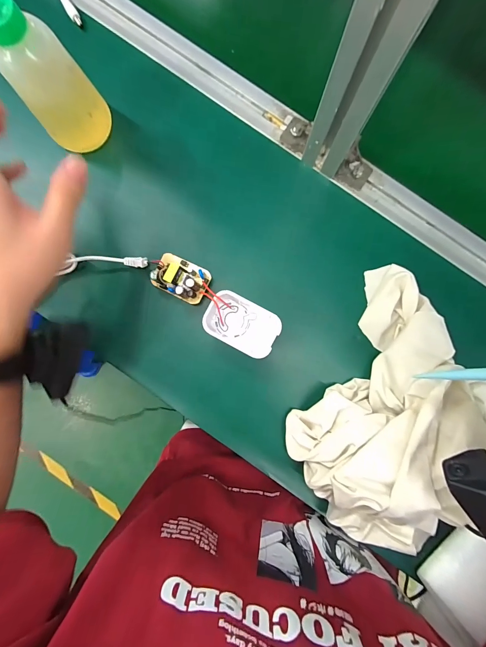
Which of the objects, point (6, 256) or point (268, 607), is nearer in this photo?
point (6, 256)

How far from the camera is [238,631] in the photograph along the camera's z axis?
0.20 meters

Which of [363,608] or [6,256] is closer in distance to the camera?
[6,256]

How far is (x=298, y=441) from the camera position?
0.963 feet

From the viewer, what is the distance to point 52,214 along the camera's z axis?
0.21 metres

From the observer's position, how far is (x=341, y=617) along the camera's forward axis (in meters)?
0.23

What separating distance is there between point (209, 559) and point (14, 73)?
442 millimetres

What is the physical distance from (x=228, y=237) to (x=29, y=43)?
21.9cm

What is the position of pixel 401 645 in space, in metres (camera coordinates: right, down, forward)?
(0.113, 0.229, 0.210)

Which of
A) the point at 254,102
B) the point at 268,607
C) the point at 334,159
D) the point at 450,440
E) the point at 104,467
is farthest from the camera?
the point at 104,467

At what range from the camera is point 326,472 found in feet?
0.91

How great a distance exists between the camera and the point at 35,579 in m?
0.22

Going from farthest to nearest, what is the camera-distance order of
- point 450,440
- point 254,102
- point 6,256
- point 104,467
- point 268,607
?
1. point 104,467
2. point 254,102
3. point 450,440
4. point 268,607
5. point 6,256

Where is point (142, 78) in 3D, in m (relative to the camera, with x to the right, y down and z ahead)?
(-0.111, -0.272, 0.329)

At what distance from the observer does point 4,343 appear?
0.21m

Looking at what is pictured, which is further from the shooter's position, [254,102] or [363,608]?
[254,102]

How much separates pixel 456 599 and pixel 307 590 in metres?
0.14

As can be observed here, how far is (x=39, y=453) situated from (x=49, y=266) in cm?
111.0

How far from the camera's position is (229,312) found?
0.31m

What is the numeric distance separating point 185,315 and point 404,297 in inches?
9.18

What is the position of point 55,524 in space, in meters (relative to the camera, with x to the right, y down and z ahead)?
(-0.616, 0.663, 0.975)

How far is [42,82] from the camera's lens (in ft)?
0.81

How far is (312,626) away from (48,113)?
18.62 inches
